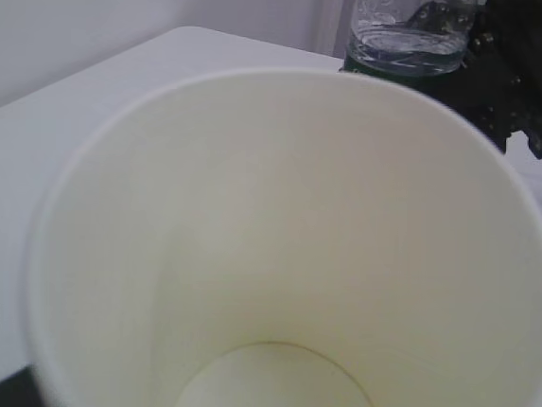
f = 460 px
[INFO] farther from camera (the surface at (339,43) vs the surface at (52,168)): the surface at (339,43)
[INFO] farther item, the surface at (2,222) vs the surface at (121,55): the surface at (121,55)
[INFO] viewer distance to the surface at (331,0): 144.0 cm
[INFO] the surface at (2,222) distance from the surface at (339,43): 139.5 cm
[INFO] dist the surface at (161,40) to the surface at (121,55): 8.7 cm
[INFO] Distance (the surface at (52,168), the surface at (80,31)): 24.1 cm
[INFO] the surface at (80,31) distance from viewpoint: 54.7 cm
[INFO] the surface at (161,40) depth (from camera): 67.4 cm
